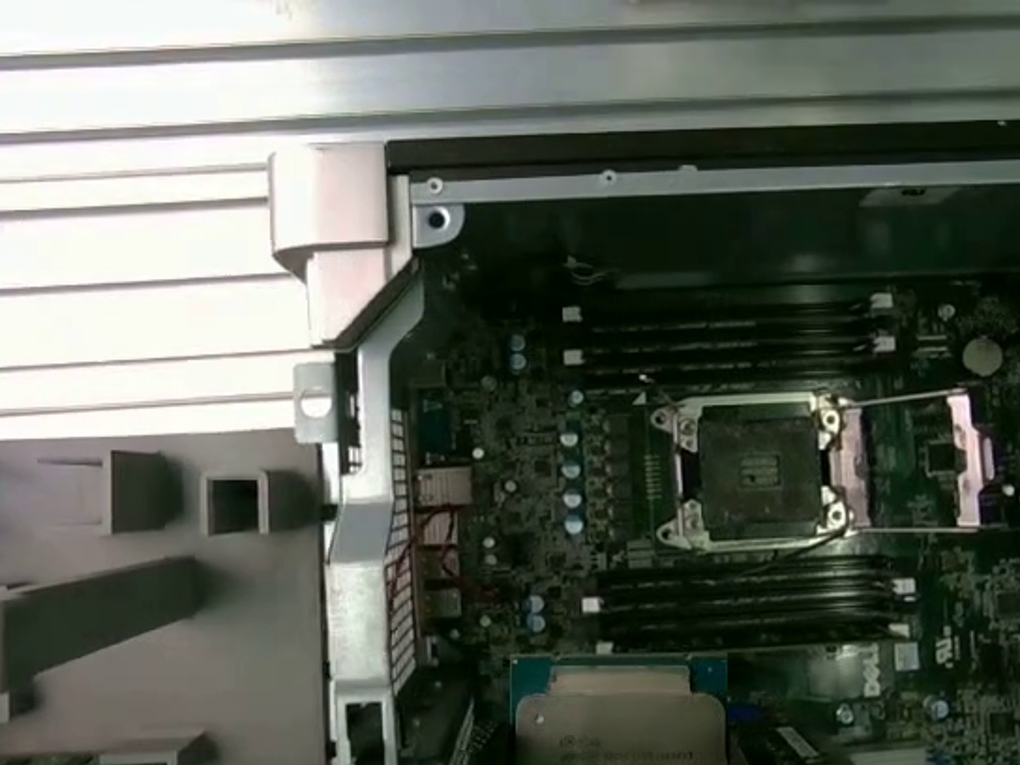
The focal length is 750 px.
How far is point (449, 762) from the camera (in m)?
0.263
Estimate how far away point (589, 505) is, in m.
0.359
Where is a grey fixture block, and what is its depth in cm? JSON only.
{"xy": [42, 627], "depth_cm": 25.1}
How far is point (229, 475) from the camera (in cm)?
33.0
